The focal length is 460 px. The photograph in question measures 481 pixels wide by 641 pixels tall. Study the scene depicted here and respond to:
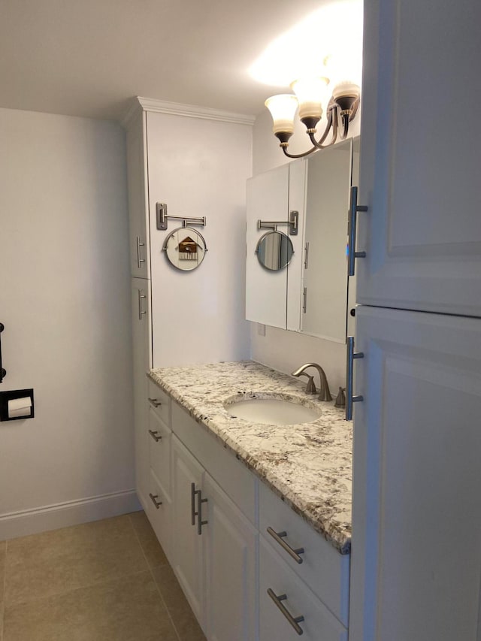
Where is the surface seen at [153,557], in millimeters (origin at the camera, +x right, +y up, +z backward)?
(-455, -1245, -2438)

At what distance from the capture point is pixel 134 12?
1.48 m

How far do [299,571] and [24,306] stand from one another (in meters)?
2.05

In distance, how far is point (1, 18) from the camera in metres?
1.51

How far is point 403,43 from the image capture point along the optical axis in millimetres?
717

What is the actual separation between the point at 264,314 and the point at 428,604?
5.42 ft

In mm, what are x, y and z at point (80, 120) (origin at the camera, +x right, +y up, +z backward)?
(-875, 1090, -2535)

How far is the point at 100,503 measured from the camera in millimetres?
2791

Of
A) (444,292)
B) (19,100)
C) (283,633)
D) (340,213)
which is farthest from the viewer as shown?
(19,100)

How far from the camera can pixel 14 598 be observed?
7.05 feet

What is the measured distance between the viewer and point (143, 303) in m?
2.46

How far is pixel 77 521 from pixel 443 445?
2.62 meters

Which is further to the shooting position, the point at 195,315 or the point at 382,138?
the point at 195,315

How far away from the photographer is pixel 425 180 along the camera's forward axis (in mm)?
687

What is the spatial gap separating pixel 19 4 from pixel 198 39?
1.88ft

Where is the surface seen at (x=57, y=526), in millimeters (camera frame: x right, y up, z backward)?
(-1063, -1196, -2701)

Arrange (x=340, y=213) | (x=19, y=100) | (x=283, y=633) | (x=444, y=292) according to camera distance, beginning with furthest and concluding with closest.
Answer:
(x=19, y=100) → (x=340, y=213) → (x=283, y=633) → (x=444, y=292)

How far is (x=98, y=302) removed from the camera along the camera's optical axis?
268 cm

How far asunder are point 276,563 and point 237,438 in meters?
0.36

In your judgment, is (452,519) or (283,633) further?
(283,633)

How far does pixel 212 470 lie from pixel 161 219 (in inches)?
50.8

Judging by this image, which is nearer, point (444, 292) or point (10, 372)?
point (444, 292)

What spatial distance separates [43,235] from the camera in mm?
2525
